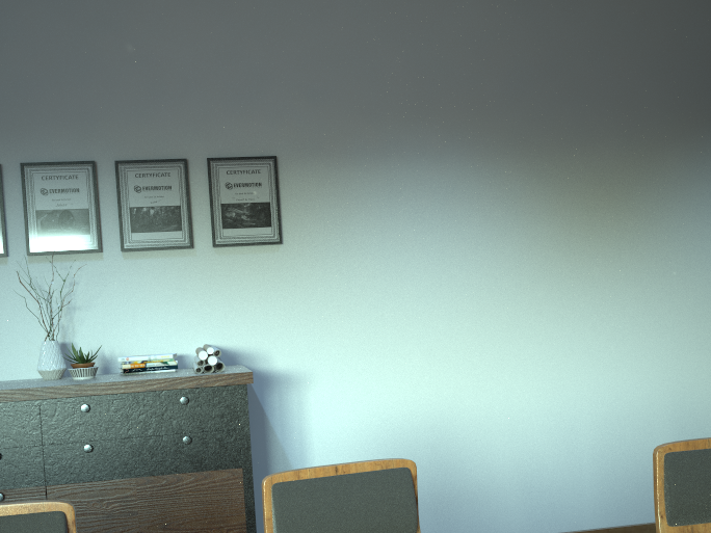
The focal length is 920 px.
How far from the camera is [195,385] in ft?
13.9

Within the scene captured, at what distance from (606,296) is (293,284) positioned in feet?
6.15

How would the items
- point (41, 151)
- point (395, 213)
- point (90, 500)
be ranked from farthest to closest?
point (395, 213)
point (41, 151)
point (90, 500)

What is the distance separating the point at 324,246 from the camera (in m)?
5.18

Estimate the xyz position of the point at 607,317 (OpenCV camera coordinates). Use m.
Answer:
(1.50, 0.30, 5.49)

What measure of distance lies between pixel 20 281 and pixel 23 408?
80cm

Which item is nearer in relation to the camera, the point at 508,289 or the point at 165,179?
the point at 165,179

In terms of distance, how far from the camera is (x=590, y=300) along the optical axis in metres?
5.47

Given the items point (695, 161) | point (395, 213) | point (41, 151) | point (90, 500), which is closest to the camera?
point (90, 500)

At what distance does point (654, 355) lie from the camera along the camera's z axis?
18.2 feet

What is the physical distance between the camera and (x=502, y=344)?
5.35m

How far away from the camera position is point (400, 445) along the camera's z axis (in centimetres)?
520

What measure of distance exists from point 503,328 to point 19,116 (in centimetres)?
291

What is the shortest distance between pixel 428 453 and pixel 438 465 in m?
0.09

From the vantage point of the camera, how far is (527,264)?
17.8 feet

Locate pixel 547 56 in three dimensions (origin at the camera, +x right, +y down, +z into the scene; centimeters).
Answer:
(112, -122, 550)

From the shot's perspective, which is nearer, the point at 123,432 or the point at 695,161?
the point at 123,432

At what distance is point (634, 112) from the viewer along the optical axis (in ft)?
18.3

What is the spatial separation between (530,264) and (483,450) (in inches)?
44.1

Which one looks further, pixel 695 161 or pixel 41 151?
pixel 695 161

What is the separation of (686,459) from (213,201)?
3.33 meters

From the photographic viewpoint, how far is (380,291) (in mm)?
5230

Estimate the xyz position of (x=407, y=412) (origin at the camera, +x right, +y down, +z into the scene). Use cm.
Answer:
(30, 84, 522)
